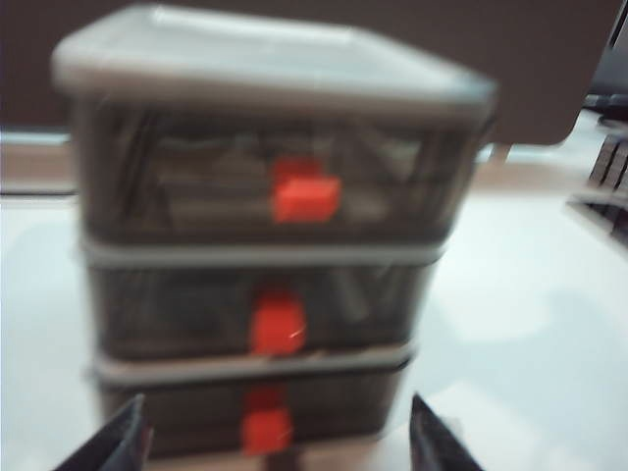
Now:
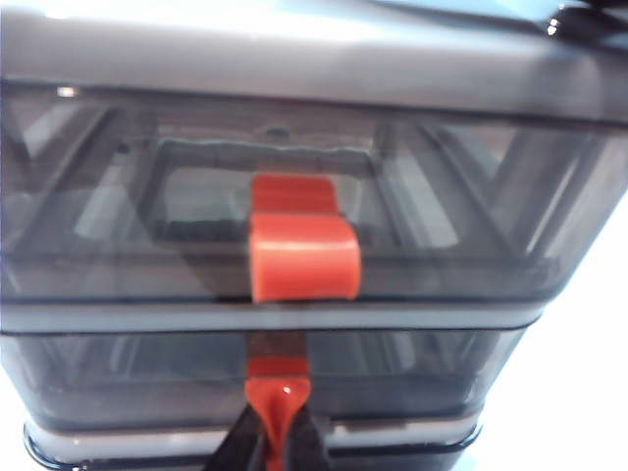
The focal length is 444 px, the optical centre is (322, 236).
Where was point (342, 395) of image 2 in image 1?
[321, 320]
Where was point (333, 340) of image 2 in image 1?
[314, 273]
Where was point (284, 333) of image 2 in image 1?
[284, 265]
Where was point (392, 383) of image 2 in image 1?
[353, 309]
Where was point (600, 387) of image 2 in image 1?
[516, 355]
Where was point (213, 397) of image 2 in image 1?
[236, 319]
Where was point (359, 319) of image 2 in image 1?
[330, 253]
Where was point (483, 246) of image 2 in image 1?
[397, 204]
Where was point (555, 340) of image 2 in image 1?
[482, 326]
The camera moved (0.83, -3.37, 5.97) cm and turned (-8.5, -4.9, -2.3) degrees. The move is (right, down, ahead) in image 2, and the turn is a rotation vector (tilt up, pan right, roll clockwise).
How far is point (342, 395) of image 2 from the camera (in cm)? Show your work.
In image 1: (321, 320)
Lens distortion: small
With the camera's turn undone = (321, 320) rotated by (8.5, 4.9, 2.3) degrees = (357, 254)
Shift in y = 254 − 395 = -141 px
Pixels from centre = 254 − 236 = 18 px
Depth = (focal length × move down − pixels from centre × move ahead) ÷ shift = (444 × (-3.37) − 18 × 5.97) ÷ (-141) = (-1496.28 − 107.46) ÷ (-141) = -1603.74 ÷ (-141) = 11.4 cm
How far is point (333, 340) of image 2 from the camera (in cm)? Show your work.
In image 1: (314, 273)
Lens distortion: small
With the camera's turn undone = (314, 273) rotated by (8.5, 4.9, 2.3) degrees = (352, 207)
Shift in y = 207 − 340 = -133 px
Pixels from centre = 207 − 236 = -29 px
Depth = (focal length × move down − pixels from centre × move ahead) ÷ shift = (444 × (-3.37) − (-29) × 5.97) ÷ (-133) = (-1496.28 − (-173.13)) ÷ (-133) = -1323.15 ÷ (-133) = 9.9 cm
